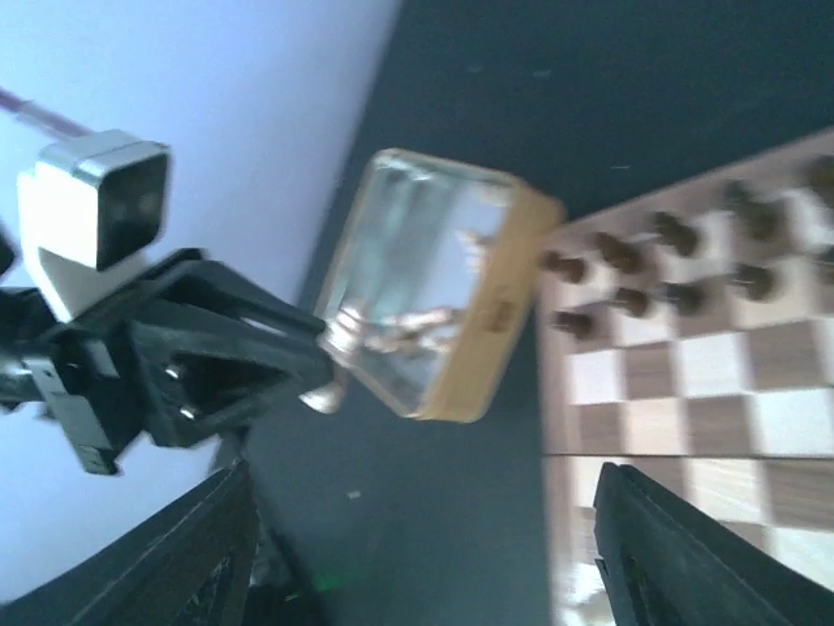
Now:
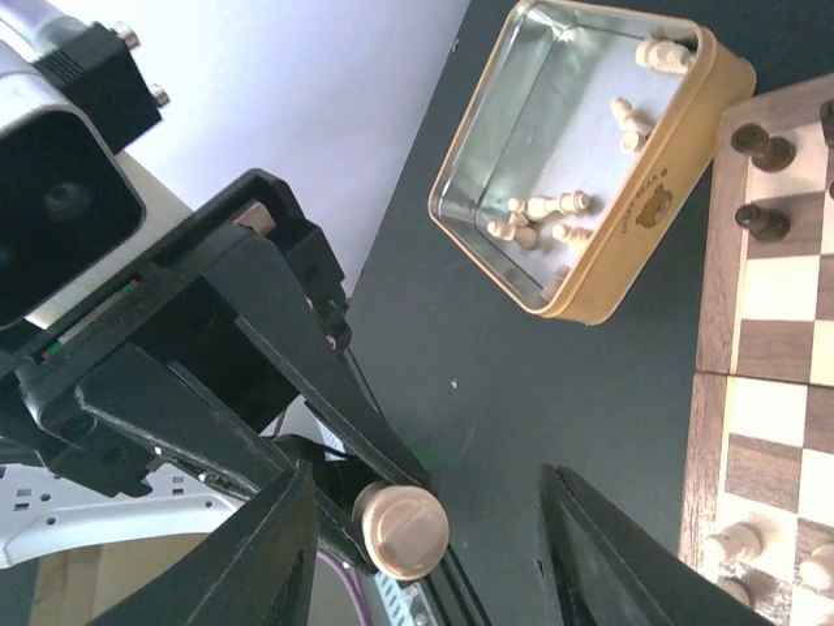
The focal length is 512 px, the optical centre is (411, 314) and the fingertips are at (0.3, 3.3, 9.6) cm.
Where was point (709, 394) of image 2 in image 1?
[553, 474]
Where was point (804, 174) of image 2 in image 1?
[595, 286]
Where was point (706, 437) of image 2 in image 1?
[556, 513]
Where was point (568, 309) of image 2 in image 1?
[444, 410]
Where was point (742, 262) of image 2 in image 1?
[563, 358]
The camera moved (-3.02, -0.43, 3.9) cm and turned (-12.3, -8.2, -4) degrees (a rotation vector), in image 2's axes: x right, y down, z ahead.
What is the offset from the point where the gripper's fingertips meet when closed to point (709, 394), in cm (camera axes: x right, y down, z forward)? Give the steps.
In image 1: (553, 474)
Lens distortion: small
Without the rotation = (553, 474) rotated by (12.3, 8.2, 4) degrees = (619, 376)
Shift in x = 619 - 709 = -90 px
Pixels from centre = 619 - 411 = 208 px
Depth = (focal length * move right - pixels from centre * move ahead) / shift = (512 * (-3.02) - 208 * 3.9) / (-90) = (-1546.24 - 811.2) / (-90) = -2357.44 / (-90) = 26.2 cm
Right of the camera ≈ 15.4 cm
Down from the camera ≈ 4.1 cm
Offset = (right, down, depth) - fingertips = (15.4, 4.1, 26.2) - (0.3, 3.3, 9.6) = (15.1, 0.8, 16.6) cm
If I closed now, would that point be between the fingertips? no
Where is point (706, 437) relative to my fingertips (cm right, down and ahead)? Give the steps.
In image 1: (556, 513)
Lens distortion: small
Without the rotation = (556, 513) rotated by (12.3, 8.2, 4) degrees = (617, 413)
Shift in x = 617 - 706 = -89 px
Pixels from centre = 617 - 411 = 206 px
Depth = (focal length * move right - pixels from centre * move ahead) / shift = (512 * (-3.02) - 206 * 3.9) / (-89) = (-1546.24 - 803.4) / (-89) = -2349.64 / (-89) = 26.4 cm
Right of the camera ≈ 15.4 cm
Down from the camera ≈ 6.4 cm
Offset = (right, down, depth) - fingertips = (15.4, 6.4, 26.4) - (0.3, 3.3, 9.6) = (15.1, 3.1, 16.8) cm
If I closed now, would that point be between the fingertips? no
